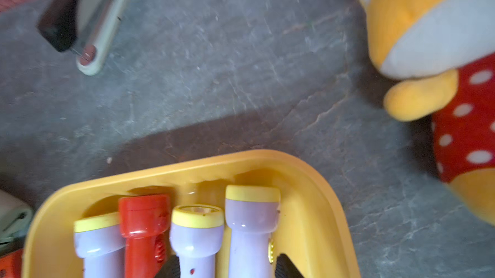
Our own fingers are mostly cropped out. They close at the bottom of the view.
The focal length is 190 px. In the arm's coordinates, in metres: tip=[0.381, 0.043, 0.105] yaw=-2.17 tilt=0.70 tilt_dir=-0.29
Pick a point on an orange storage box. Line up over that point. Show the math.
Orange storage box: at (312, 235)
Where the gripper would land: (242, 245)
Offset right in the image ≈ 0.058 m
Offset up in the image ≈ 0.004 m
Image right, in the arm's axes = (cos(yaw), sin(yaw)) = (cos(-2.17), sin(-2.17)) = (-0.564, -0.826)
Image up, in the arm's axes = (-sin(yaw), cos(yaw)) = (0.826, -0.564)
Move = offset right × image right + offset up × image up = 0.058 × (-0.564, -0.826) + 0.004 × (0.826, -0.564) = (-0.029, -0.050) m
Target = tip + move = (0.381, 0.043) + (-0.029, -0.050) = (0.352, -0.007) m
Distance to move = √((-0.029)² + (-0.050)²) = 0.058 m
Already lined up (within 0.02 m)? 0.058 ≥ 0.02, so no
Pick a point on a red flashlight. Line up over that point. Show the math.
Red flashlight: at (144, 211)
Where the gripper would land: (242, 245)
Offset right in the image ≈ -0.084 m
Offset up in the image ≈ 0.022 m
Image right, in the arm's axes = (cos(yaw), sin(yaw)) = (cos(-2.17), sin(-2.17)) = (-0.564, -0.826)
Image up, in the arm's axes = (-sin(yaw), cos(yaw)) = (0.826, -0.564)
Move = offset right × image right + offset up × image up = -0.084 × (-0.564, -0.826) + 0.022 × (0.826, -0.564) = (0.066, 0.057) m
Target = tip + move = (0.381, 0.043) + (0.066, 0.057) = (0.447, 0.100) m
Distance to move = √(0.066² + 0.057²) = 0.087 m
Already lined up (within 0.02 m)? 0.087 ≥ 0.02, so no
